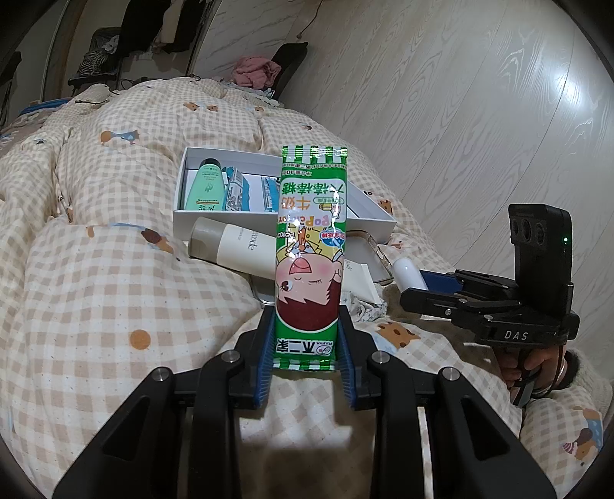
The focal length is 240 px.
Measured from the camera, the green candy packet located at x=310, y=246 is 10.6 centimetres away.
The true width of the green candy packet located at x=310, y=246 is 3.1 centimetres.
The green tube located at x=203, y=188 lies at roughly 25.1 centimetres from the camera.
